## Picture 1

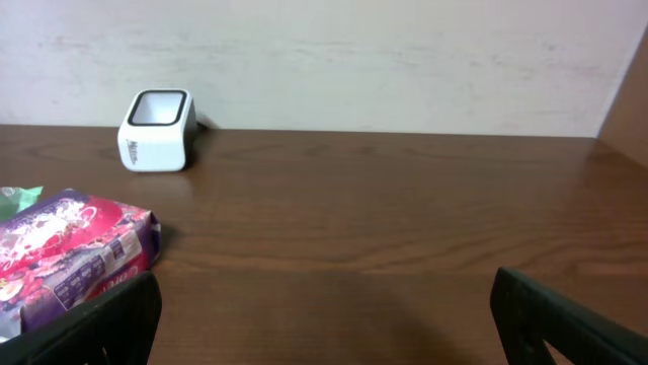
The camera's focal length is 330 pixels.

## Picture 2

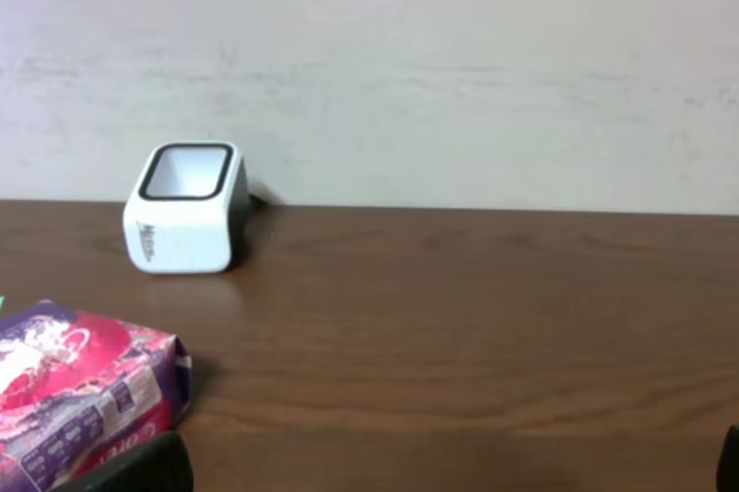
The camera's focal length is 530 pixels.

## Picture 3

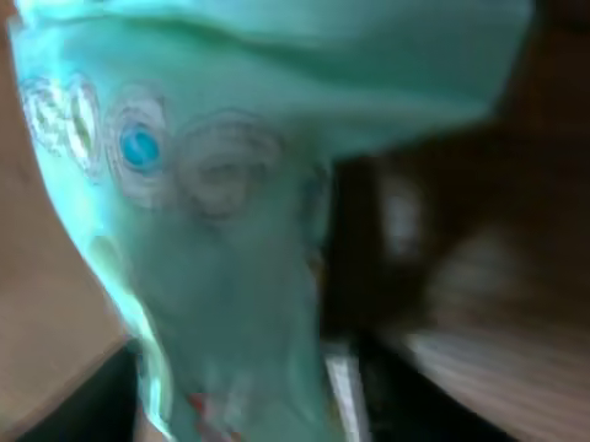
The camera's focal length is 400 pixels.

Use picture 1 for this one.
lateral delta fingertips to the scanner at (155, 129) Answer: 23.0 cm left.
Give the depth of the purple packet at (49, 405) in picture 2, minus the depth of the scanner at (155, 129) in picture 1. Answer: -19.6 cm.
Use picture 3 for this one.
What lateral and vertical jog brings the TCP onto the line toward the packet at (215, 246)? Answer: 0.4 cm left; 3.5 cm up.
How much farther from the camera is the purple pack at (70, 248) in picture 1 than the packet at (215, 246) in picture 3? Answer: 18.0 cm.
